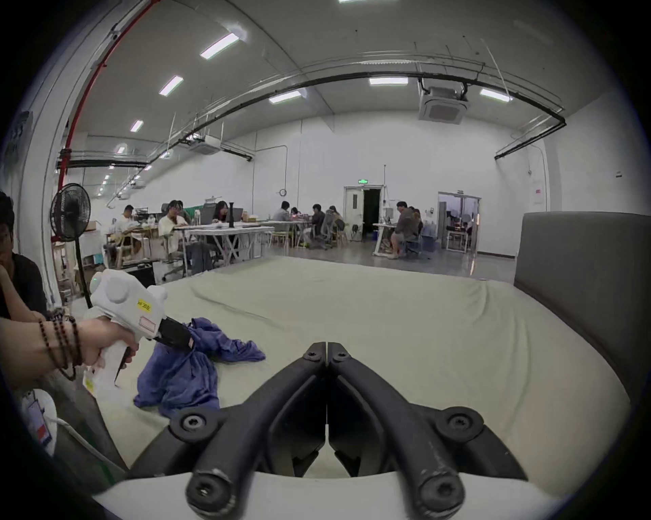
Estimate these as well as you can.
What's the depth of point [374, 213] in this frame? About 6.96 metres from the camera.
Find the distance between point [451, 144] and the camera. 5.24 metres.
what depth is point [402, 268] at Around 3.40 metres.
